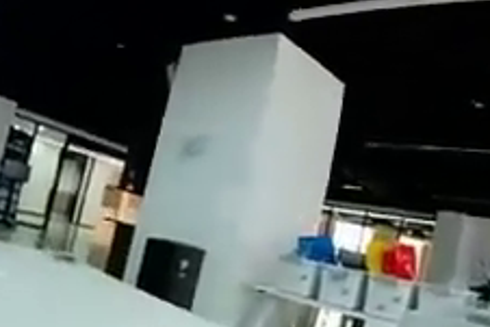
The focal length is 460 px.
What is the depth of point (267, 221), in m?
3.152
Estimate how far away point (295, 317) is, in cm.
316.7
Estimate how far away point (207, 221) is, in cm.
315.3
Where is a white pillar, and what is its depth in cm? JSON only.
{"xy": [246, 141], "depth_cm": 314.0}
